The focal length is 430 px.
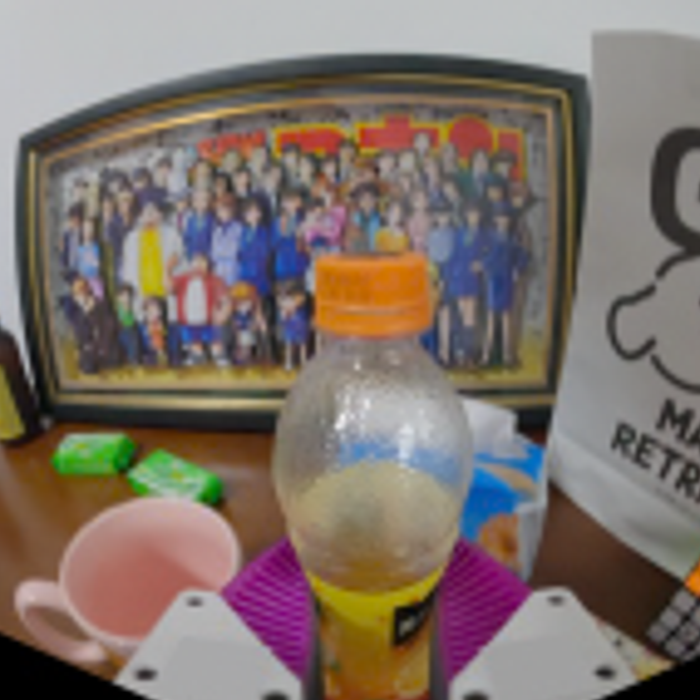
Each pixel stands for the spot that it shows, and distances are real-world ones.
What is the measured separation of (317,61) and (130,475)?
15.49 inches

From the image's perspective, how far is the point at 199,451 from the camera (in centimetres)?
40.1

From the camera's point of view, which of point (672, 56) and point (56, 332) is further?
point (56, 332)

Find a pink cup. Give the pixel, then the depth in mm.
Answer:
[130, 574], 192 mm

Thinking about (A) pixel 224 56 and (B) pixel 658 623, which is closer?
(B) pixel 658 623

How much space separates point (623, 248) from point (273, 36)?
38.5 centimetres

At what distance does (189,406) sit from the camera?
0.415m

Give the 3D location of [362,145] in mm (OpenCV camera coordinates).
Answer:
(9, -186, 360)

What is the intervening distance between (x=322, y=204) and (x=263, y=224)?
0.057m

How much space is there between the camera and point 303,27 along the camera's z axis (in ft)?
1.141

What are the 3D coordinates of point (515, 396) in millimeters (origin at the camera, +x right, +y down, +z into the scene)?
(159, 45, 393)

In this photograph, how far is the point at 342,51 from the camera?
1.164 feet

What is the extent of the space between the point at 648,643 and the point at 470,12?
566 millimetres

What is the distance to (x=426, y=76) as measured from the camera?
320 mm

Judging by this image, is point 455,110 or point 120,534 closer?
point 120,534

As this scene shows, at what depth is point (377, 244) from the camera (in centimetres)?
37.4

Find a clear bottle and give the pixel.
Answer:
(372, 505)

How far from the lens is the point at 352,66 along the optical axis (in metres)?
0.316

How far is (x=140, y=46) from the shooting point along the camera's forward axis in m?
0.354
